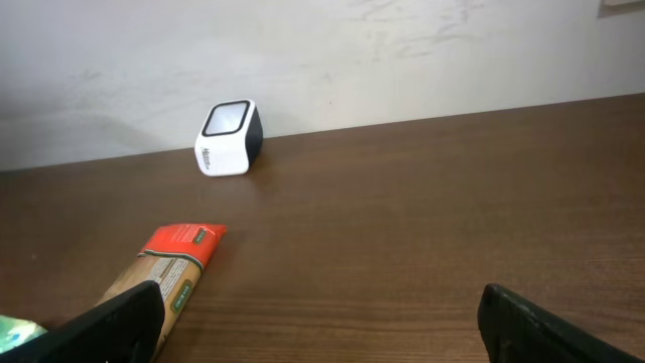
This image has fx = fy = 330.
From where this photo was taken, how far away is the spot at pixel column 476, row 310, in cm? About 26.1 cm.
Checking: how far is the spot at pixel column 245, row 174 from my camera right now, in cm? Maybe 53.7 cm.
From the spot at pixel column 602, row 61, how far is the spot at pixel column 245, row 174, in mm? Somewhere around 595 mm.
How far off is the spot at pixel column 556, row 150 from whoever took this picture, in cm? Its depth is about 43.2 cm.
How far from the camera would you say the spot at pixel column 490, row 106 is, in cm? Around 56.9 cm.
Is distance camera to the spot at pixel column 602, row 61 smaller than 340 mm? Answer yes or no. no
